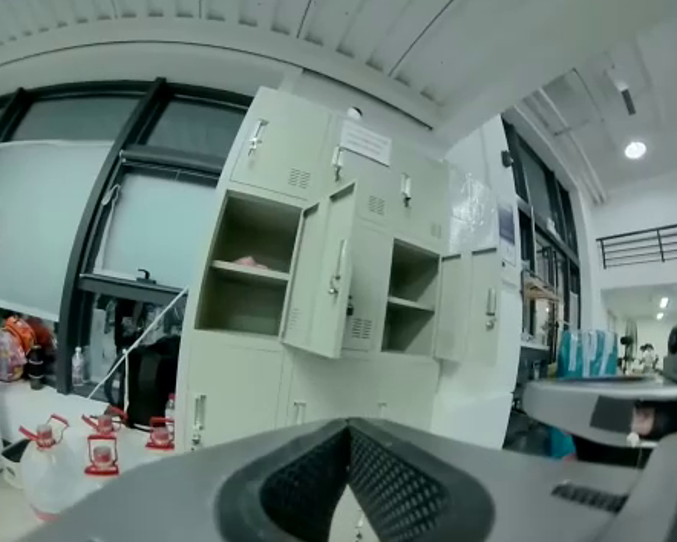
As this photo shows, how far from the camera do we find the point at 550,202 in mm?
3276

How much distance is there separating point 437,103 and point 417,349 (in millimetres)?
1951

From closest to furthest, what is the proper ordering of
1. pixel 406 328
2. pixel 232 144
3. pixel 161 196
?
pixel 406 328 < pixel 161 196 < pixel 232 144

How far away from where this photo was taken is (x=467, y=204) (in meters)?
1.11

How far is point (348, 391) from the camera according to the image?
0.66 m

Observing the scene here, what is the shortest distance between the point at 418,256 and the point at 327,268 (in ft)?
1.84

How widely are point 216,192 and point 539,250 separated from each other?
3.94 metres

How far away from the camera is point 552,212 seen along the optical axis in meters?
3.23

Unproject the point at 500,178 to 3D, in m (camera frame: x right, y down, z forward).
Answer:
(1.610, -0.991, 2.018)

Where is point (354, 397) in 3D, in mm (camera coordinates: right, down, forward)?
(51, 402, 664)

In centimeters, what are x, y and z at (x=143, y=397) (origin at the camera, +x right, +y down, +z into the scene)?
(-83.9, 50.1, 71.4)

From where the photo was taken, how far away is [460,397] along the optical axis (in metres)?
0.75

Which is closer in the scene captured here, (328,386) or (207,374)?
(207,374)

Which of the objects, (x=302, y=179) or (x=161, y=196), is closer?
(x=302, y=179)

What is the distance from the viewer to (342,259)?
0.51m

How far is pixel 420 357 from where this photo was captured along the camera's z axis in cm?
78.1

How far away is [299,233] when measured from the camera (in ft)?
2.30

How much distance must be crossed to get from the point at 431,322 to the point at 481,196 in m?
0.81

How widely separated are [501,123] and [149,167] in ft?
11.81

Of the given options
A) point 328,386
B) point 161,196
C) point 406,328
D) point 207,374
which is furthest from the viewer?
point 161,196

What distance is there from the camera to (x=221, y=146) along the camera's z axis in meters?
1.47

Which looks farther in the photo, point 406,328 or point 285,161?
point 406,328

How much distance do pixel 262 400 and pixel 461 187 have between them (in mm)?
1305
